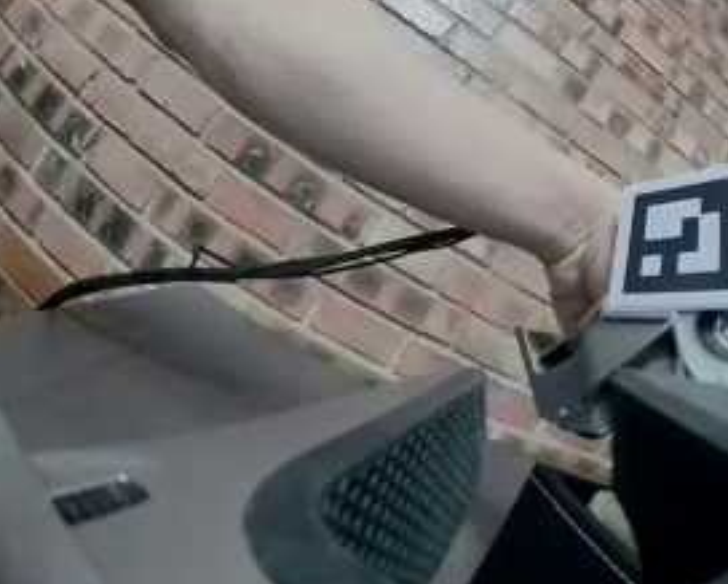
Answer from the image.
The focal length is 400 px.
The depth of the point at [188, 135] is 19.5 inches.
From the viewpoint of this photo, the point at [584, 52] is 19.3 inches away.
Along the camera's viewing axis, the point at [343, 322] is 20.5 inches out.
